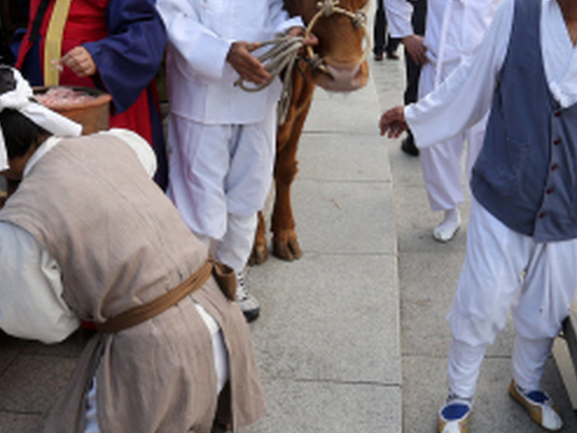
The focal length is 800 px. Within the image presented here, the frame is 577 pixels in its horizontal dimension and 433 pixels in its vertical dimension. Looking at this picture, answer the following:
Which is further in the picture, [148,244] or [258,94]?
[258,94]

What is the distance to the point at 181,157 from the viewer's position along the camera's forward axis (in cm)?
413

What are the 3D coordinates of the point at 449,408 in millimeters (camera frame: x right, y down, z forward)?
(639, 744, 3214)

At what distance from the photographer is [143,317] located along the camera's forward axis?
264cm

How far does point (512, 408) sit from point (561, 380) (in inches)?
15.4

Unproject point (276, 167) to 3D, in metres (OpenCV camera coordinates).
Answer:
(-0.06, -0.29, 4.69)

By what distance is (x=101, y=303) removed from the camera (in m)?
2.59

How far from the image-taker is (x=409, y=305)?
4368 millimetres

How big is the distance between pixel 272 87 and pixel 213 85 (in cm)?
28

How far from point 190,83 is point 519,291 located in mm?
1875

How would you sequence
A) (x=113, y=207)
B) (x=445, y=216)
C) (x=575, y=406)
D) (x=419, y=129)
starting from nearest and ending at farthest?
1. (x=113, y=207)
2. (x=419, y=129)
3. (x=575, y=406)
4. (x=445, y=216)

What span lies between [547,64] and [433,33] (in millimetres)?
2518

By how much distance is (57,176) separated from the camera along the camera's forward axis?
8.27 ft

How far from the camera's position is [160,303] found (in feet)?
8.68

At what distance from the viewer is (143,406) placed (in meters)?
2.66

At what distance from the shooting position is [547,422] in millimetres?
3248

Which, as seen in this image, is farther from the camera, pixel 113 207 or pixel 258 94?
pixel 258 94

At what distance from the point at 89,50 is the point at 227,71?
61cm

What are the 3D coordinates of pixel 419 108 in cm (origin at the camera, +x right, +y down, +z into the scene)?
(50, -41, 304)

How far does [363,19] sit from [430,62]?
155 centimetres

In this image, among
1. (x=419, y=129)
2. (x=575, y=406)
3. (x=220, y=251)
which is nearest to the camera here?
(x=419, y=129)

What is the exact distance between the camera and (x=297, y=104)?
4565 mm
